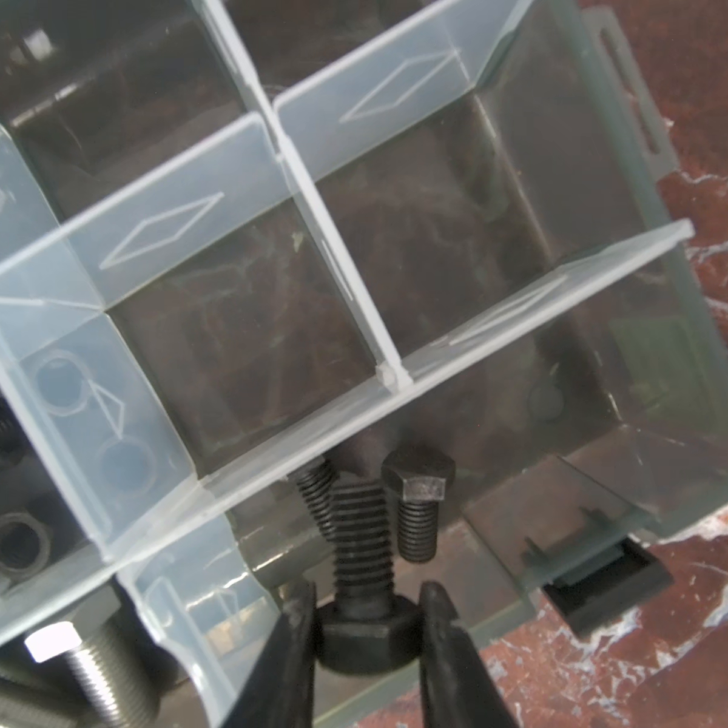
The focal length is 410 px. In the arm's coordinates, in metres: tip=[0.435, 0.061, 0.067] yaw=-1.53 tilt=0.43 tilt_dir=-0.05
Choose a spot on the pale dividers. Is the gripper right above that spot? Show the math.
Pale dividers: at (425, 375)
Going straight down, the gripper lands at: (358, 601)
Offset right in the picture ~ 0.015 m
Offset up in the picture ~ 0.048 m
Picture right, in the arm's axes = (cos(yaw), sin(yaw)) = (cos(-1.53), sin(-1.53)) = (0.041, -0.999)
Picture up, in the arm's axes = (-sin(yaw), cos(yaw)) = (0.999, 0.041)
Move = offset right * picture right + offset up * picture up = 0.015 * (0.041, -0.999) + 0.048 * (0.999, 0.041) = (0.049, -0.013) m
New position = tip + move = (0.435, 0.061) + (0.049, -0.013) = (0.484, 0.048) m
Distance to move = sqrt(0.049**2 + (-0.013)**2) = 0.051 m
Lined up (within 0.02 m)? 0.051 >= 0.02, so no
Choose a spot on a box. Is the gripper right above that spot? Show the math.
Box: at (703, 378)
Going straight down, the gripper lands at: (358, 601)
Offset right in the picture ~ 0.094 m
Offset up in the picture ~ 0.046 m
Picture right, in the arm's axes = (cos(yaw), sin(yaw)) = (cos(-1.53), sin(-1.53)) = (0.041, -0.999)
Picture up, in the arm's axes = (-sin(yaw), cos(yaw)) = (0.999, 0.041)
Move = offset right * picture right + offset up * picture up = 0.094 * (0.041, -0.999) + 0.046 * (0.999, 0.041) = (0.050, -0.092) m
New position = tip + move = (0.435, 0.061) + (0.050, -0.092) = (0.485, -0.031) m
Distance to move = sqrt(0.050**2 + (-0.092)**2) = 0.105 m
Lined up (within 0.02 m)? 0.105 >= 0.02, so no
